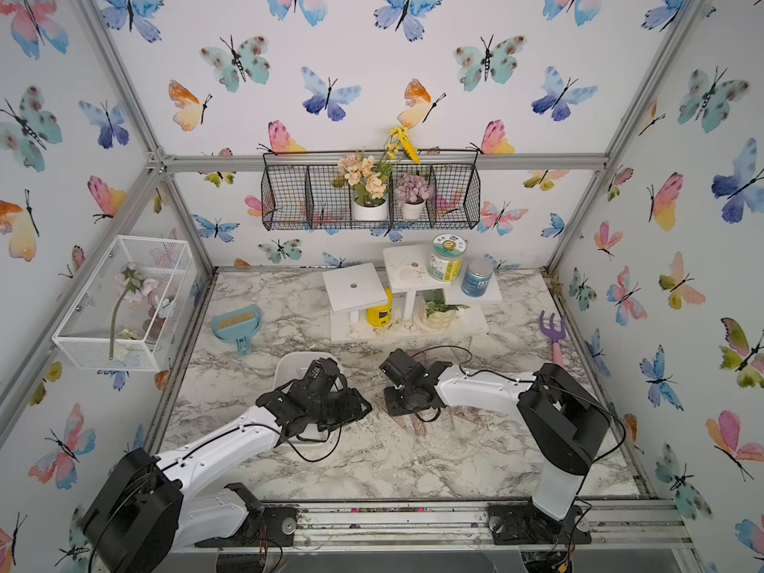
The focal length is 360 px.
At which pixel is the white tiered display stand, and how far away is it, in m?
(403, 302), 1.030 m
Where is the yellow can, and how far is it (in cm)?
(379, 316), 101.9 cm
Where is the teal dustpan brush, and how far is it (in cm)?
(237, 325), 106.8 cm
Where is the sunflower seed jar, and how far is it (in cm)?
(445, 265), 84.5 cm
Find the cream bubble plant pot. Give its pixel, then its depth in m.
(438, 315), 1.004 m
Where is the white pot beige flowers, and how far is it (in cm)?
(366, 206), 92.0 cm
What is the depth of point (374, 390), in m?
0.956
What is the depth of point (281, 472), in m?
0.826
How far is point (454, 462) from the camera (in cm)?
84.3
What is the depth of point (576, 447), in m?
0.468
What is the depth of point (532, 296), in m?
1.167
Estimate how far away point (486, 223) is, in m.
1.144
